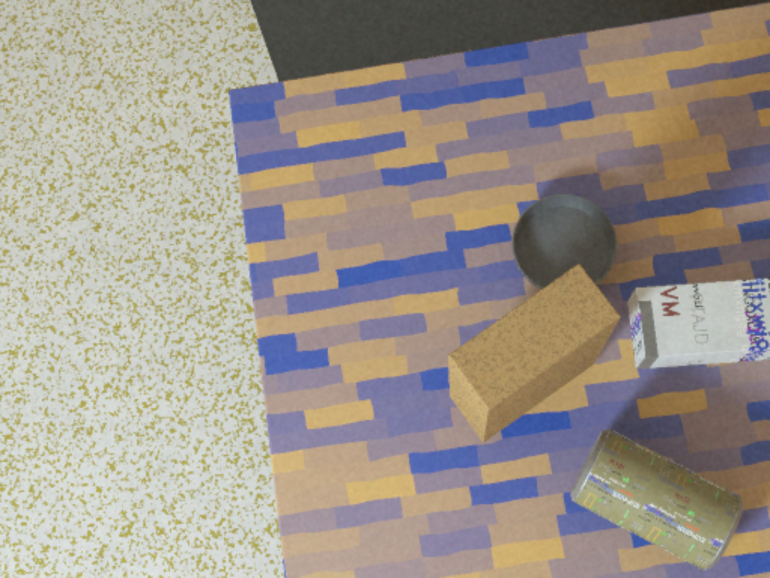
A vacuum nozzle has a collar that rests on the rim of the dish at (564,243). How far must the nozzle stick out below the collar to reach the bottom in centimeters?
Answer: 1.7
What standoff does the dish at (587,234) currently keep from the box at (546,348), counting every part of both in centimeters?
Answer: 1.8
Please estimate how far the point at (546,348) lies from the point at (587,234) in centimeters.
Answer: 22.6
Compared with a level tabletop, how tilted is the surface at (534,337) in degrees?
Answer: 0
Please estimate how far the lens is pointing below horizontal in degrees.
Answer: 74
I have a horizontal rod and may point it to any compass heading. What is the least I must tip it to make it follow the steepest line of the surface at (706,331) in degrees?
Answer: 0
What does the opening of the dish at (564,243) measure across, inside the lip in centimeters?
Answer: 8.8
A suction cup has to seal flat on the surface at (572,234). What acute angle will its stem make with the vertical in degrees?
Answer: 0
